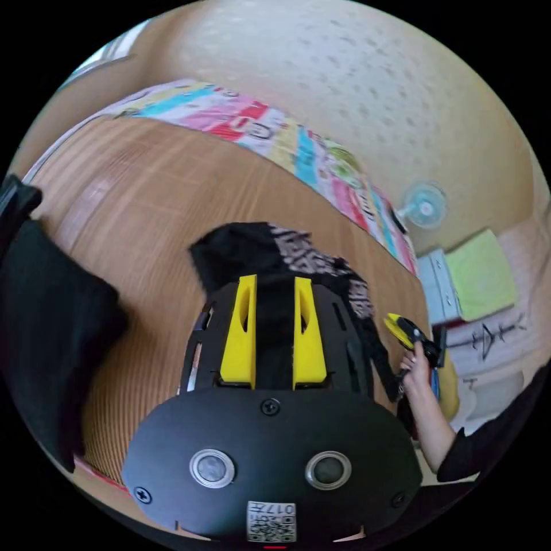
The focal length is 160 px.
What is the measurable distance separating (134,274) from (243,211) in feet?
0.761

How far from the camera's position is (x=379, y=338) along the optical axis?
15.62 inches

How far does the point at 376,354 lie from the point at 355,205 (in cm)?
64.3

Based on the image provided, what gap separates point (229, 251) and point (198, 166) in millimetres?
233

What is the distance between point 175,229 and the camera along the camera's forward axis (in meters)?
0.228

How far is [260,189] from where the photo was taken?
35.7cm

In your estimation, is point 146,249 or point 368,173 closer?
point 146,249

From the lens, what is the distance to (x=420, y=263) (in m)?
1.593

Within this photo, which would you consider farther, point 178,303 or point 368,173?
point 368,173

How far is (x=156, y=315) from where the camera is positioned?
0.596 ft

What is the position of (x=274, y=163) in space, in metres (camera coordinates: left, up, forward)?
(0.011, 0.367, 0.429)

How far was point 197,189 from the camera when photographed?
10.58 inches

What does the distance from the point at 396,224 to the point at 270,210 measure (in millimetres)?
1192

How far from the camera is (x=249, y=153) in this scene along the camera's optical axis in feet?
1.281

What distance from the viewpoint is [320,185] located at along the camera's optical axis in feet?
1.795

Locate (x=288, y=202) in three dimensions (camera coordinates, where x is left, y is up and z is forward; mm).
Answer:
(-30, 207, 398)

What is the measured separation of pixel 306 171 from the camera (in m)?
0.541

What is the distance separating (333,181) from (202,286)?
0.734 metres

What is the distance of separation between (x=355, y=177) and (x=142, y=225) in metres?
1.014

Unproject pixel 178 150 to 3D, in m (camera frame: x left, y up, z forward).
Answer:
(0.240, 0.316, 0.269)

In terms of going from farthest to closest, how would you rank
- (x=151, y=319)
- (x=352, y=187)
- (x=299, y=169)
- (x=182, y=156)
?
(x=352, y=187)
(x=299, y=169)
(x=182, y=156)
(x=151, y=319)

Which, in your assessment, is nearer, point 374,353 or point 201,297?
point 201,297

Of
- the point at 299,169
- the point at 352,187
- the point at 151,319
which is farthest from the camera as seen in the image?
the point at 352,187
